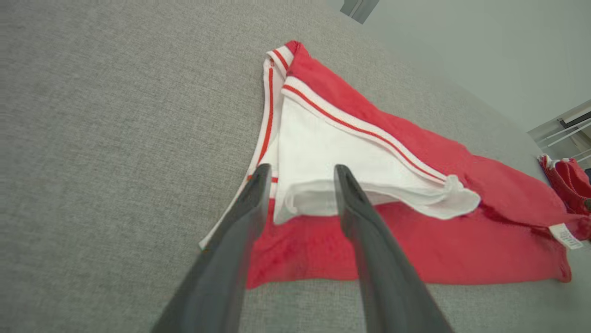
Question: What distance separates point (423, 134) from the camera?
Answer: About 24.1 centimeters.

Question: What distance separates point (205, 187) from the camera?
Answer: About 13.6 centimeters.

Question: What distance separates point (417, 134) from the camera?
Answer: About 23.5 centimeters.

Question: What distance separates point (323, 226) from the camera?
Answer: About 15.5 centimeters.

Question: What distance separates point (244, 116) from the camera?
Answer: About 16.7 centimeters.

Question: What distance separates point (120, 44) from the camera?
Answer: About 15.2 centimeters.

